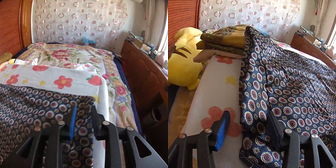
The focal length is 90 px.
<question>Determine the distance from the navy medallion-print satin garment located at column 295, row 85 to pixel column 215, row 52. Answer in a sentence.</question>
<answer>The distance separating the navy medallion-print satin garment located at column 295, row 85 and pixel column 215, row 52 is roughly 21.0 centimeters.</answer>
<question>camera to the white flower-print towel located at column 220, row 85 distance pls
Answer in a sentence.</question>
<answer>Looking through the camera, the white flower-print towel located at column 220, row 85 is about 15.6 centimeters away.</answer>
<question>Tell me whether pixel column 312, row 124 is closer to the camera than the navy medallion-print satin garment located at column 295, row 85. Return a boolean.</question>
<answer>true</answer>
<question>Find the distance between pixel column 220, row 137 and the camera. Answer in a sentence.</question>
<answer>Pixel column 220, row 137 has a depth from the camera of 7.0 centimeters.</answer>
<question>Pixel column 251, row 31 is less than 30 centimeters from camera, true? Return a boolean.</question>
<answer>true</answer>
